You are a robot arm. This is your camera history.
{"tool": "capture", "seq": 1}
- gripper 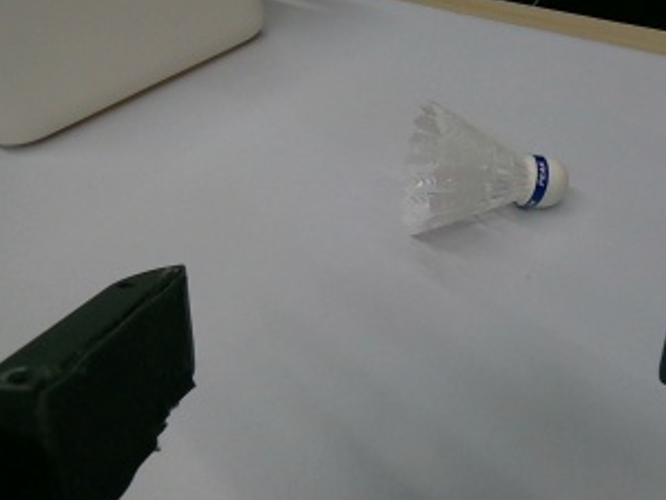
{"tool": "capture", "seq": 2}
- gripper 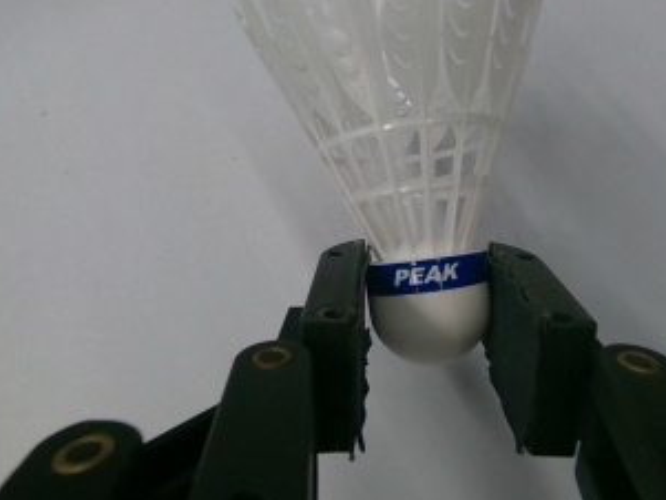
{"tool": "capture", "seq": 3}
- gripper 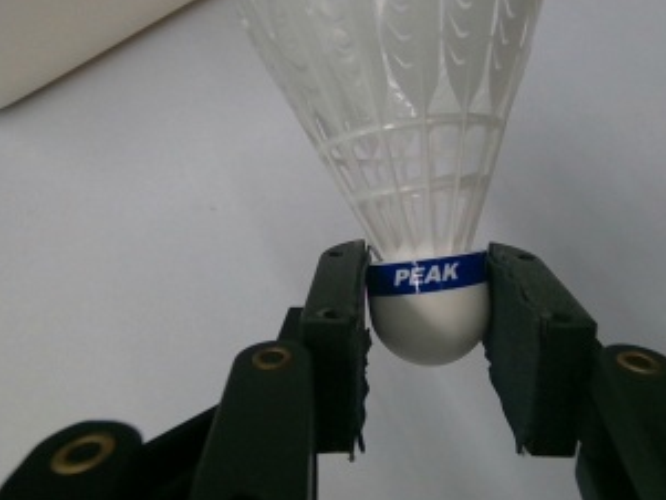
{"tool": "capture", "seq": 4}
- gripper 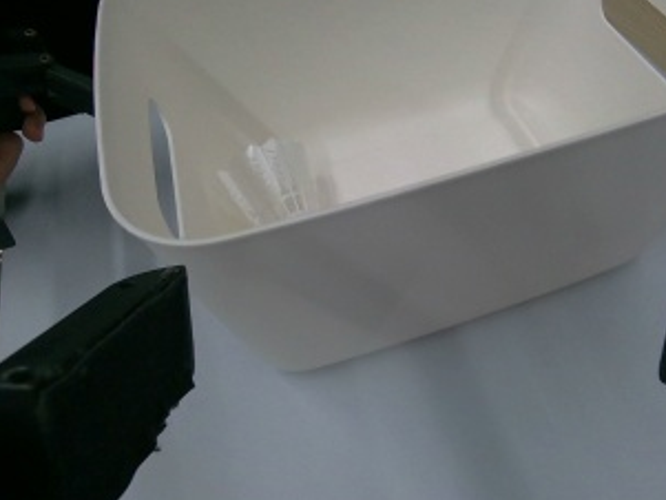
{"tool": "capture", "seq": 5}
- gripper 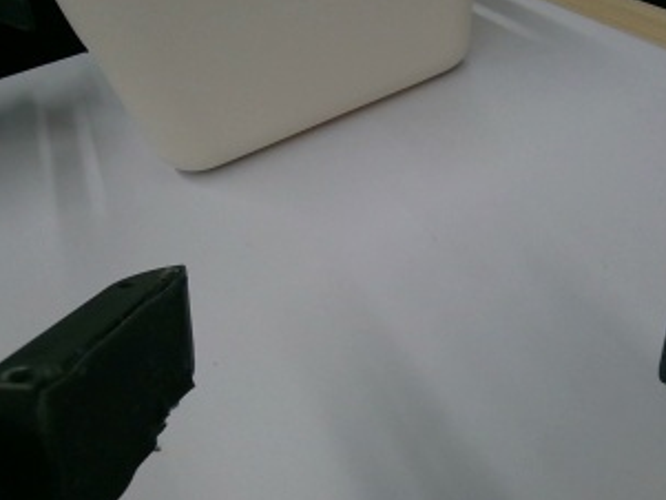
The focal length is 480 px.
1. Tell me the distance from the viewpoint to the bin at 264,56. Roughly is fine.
11 inches
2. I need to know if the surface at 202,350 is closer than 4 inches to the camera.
nope
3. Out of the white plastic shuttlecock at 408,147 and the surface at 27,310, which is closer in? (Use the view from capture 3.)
the white plastic shuttlecock at 408,147
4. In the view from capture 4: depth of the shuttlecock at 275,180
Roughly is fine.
12 inches
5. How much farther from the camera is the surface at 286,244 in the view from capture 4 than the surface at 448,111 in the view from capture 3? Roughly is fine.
3 inches
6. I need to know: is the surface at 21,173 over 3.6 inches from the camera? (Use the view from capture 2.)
yep
